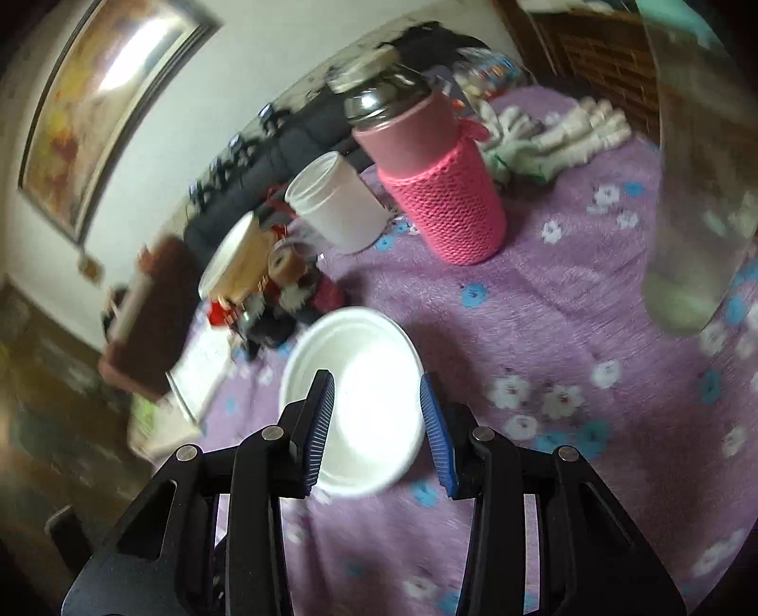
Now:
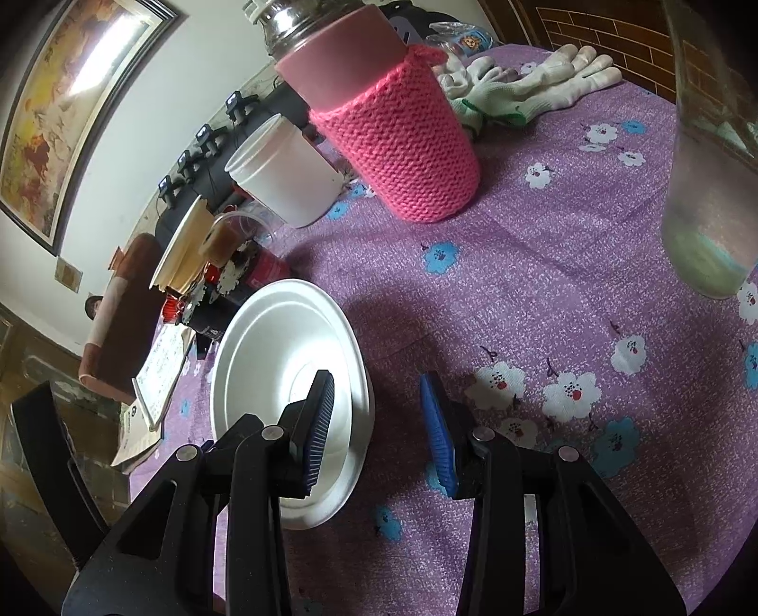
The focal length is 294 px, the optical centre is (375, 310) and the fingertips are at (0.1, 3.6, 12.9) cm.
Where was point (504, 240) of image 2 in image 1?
[521, 285]
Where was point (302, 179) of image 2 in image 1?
[355, 213]
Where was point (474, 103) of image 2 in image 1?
[504, 158]
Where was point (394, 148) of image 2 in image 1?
[445, 212]
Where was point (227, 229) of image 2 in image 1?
[295, 257]
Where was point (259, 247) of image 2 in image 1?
[320, 272]
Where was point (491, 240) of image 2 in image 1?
[512, 284]
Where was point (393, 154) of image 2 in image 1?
[444, 216]
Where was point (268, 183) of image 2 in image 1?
[326, 215]
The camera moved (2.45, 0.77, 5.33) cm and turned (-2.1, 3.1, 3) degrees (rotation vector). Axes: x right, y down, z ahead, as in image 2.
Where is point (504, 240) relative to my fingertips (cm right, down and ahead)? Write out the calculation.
Same point in image 1: (521, 285)
Lens distortion: too large to triangulate
Depth by eye ≈ 14.8 cm
Right of the camera ≈ 7.1 cm
Down from the camera ≈ -3.9 cm
Offset = (right, down, depth) − fingertips = (7.1, -3.9, 14.8) − (0.1, 3.6, 12.9) = (7.0, -7.5, 1.9) cm
Between the fingers? no
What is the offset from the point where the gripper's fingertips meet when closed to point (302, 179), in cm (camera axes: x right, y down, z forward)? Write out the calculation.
Same point in image 1: (355, 213)
Lens distortion: too large to triangulate
Depth by eye ≈ 24.4 cm
Right of the camera ≈ -6.6 cm
Down from the camera ≈ -12.0 cm
Offset = (right, down, depth) − fingertips = (-6.6, -12.0, 24.4) − (0.1, 3.6, 12.9) = (-6.7, -15.6, 11.5) cm
Between the fingers? no
